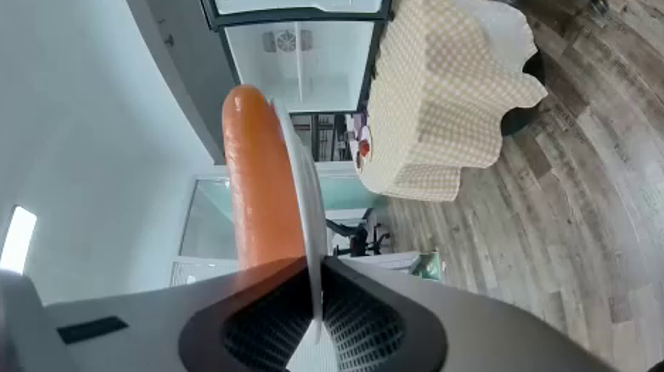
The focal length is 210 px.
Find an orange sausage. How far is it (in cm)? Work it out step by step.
Pixel: (265, 201)
Endpoints: (230, 178), (289, 169)
Size in pixels = sqrt((289 - 230)^2 + (178 - 169)^2) = 60 px
Actual size ≈ 3.2 cm
Distance = focal length * actual size / size in pixels = 210 * 3.2 / 60 = 11.2 cm
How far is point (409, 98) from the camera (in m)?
0.424
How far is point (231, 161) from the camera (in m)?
0.107
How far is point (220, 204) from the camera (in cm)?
243.5
